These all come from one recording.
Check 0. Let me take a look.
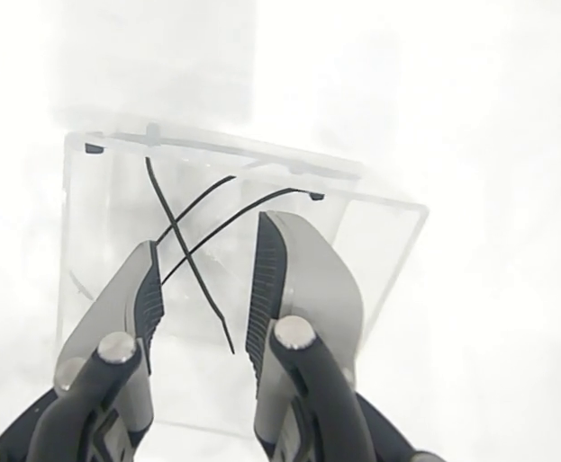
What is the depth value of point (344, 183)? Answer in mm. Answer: 150 millimetres
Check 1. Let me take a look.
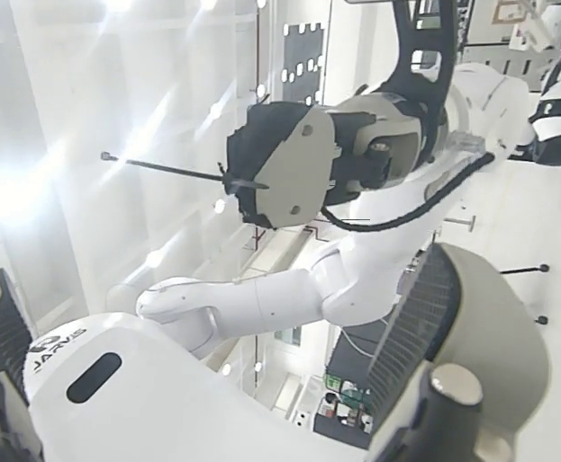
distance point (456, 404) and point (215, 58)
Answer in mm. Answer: 7436 millimetres
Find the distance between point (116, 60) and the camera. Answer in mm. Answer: 5037 millimetres
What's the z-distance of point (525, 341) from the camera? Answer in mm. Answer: 85 millimetres
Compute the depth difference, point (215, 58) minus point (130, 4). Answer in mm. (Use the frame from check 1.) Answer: 1696 millimetres
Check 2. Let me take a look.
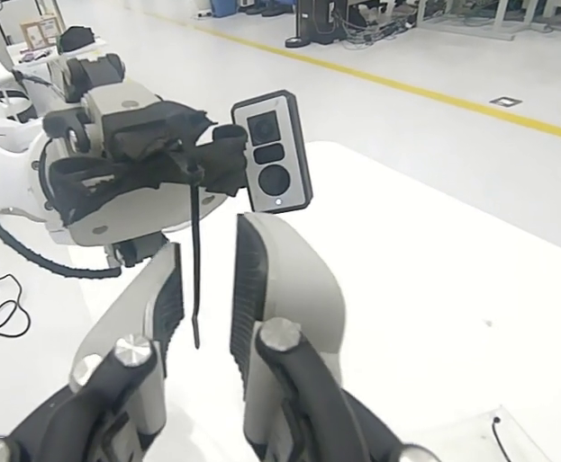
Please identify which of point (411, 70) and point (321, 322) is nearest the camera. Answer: Point (321, 322)
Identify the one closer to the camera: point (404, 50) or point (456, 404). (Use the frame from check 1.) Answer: Point (456, 404)
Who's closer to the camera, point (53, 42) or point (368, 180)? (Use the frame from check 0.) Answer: Point (53, 42)
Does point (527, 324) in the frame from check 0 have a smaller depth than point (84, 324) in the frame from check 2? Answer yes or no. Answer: Yes
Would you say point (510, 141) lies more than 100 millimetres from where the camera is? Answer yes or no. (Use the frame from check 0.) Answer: Yes
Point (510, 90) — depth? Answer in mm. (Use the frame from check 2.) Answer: 2729 millimetres
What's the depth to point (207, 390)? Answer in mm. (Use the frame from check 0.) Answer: 182 millimetres
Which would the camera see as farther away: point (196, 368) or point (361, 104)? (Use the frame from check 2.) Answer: Point (361, 104)
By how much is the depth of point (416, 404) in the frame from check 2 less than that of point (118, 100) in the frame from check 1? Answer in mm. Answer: 4752 millimetres
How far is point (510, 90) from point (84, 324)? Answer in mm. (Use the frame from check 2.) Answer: 2723 millimetres
